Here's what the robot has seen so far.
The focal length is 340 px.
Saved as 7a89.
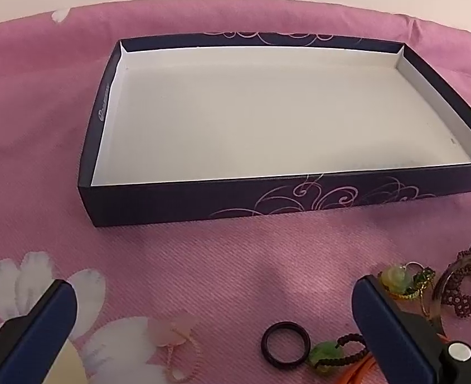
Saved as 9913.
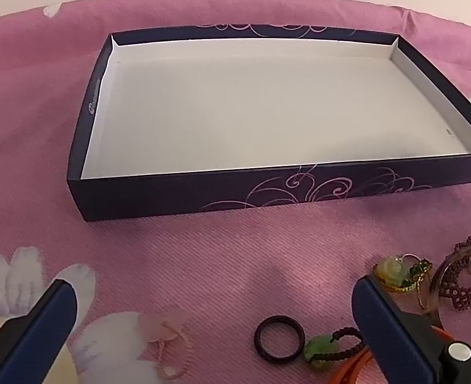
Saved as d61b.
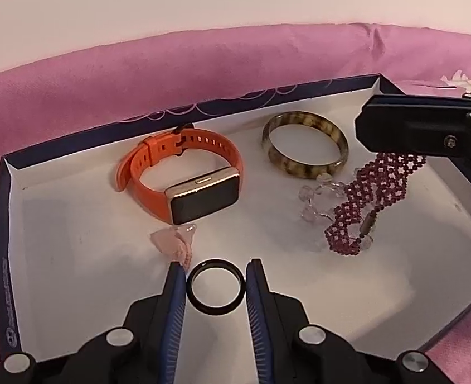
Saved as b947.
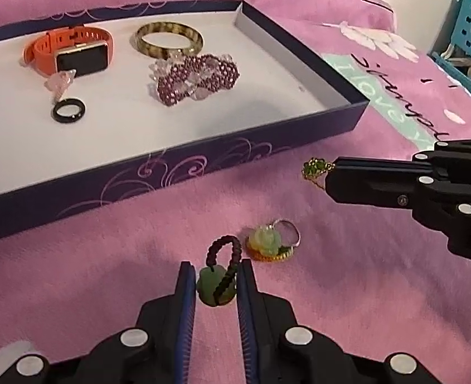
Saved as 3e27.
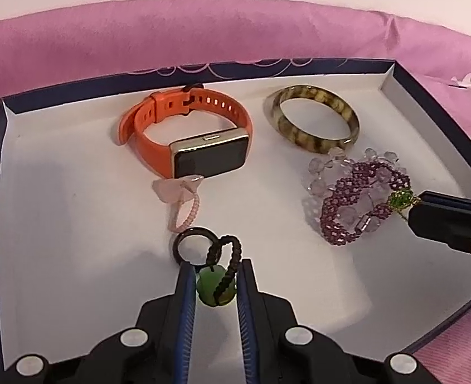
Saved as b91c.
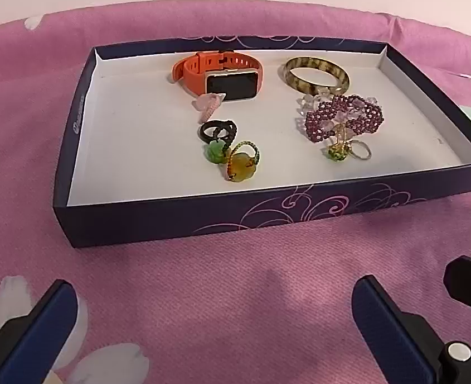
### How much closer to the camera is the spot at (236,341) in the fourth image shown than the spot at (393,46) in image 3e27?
18.3 cm.

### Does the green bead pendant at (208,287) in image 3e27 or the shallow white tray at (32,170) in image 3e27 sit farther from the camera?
The shallow white tray.

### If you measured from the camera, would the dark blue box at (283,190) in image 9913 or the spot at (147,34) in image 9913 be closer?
The dark blue box at (283,190) in image 9913.

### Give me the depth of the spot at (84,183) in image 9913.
15.4 cm.

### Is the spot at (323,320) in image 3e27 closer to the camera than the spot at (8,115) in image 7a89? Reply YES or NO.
YES.

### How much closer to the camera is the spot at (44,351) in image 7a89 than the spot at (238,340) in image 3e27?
5.7 cm.

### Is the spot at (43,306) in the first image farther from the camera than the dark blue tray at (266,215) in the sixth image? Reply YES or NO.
NO.

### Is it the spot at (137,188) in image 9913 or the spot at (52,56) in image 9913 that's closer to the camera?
The spot at (137,188) in image 9913.

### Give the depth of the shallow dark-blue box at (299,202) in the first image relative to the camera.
18.7 cm.

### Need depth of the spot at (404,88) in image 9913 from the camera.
29.4 cm.

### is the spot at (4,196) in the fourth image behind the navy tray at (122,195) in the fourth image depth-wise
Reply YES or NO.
NO.

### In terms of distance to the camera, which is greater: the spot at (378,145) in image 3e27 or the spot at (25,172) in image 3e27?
The spot at (378,145) in image 3e27.

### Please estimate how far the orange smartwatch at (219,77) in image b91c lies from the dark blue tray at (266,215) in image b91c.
12.3 cm.

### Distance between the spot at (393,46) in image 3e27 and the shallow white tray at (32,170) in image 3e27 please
36.0 cm.

